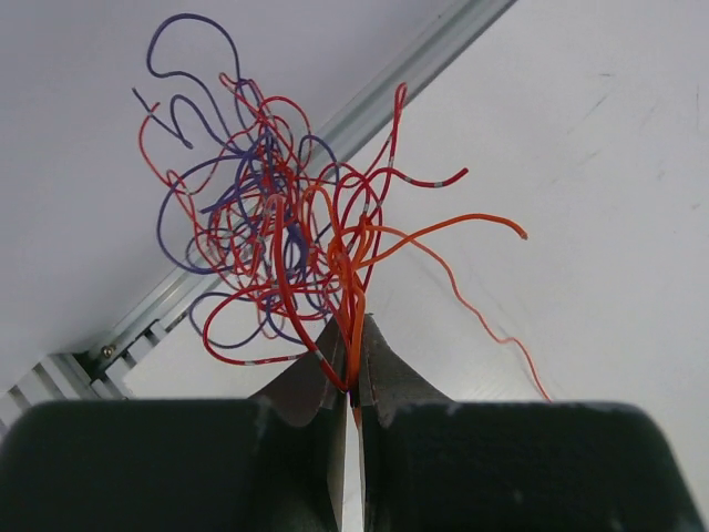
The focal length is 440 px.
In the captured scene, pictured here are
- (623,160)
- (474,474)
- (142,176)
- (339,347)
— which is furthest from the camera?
(623,160)

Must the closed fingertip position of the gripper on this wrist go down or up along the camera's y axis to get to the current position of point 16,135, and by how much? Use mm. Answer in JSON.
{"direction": "up", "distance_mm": 88}

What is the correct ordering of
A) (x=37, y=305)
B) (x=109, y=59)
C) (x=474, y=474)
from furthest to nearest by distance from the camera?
(x=37, y=305) > (x=109, y=59) > (x=474, y=474)

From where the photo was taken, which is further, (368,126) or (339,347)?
(368,126)

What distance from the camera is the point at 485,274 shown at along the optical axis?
14.24 inches

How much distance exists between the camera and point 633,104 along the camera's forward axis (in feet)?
1.199

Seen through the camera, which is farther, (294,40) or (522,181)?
(522,181)

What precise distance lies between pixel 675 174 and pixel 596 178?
0.062 metres

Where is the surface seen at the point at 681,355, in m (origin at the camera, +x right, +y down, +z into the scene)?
(0.254, 0.064, 0.336)

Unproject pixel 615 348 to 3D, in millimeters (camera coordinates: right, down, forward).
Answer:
(205, 60, 343)

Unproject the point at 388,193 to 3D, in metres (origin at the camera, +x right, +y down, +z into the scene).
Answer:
(0.027, -0.069, 0.380)

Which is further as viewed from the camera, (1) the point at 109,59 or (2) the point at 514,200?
(2) the point at 514,200

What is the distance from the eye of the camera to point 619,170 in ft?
1.181

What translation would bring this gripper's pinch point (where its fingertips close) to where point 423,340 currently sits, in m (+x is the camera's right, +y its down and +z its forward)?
(0.057, 0.039, 0.211)

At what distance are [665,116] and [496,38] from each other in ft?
0.517

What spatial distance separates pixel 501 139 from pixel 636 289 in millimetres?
166

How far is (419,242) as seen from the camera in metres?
0.371

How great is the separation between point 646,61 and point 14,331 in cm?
56.6

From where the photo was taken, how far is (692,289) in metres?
0.341

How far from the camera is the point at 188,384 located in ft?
1.247

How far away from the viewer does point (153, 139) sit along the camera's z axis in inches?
11.38

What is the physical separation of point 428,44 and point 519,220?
19.2cm

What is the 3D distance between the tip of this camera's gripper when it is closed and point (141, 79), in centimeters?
20.4

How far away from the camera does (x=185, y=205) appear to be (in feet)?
1.209

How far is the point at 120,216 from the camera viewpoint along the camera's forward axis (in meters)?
0.324

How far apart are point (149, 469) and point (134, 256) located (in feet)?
1.275

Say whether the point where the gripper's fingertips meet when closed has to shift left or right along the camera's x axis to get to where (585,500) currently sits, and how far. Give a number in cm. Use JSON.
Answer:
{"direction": "right", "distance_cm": 1.7}
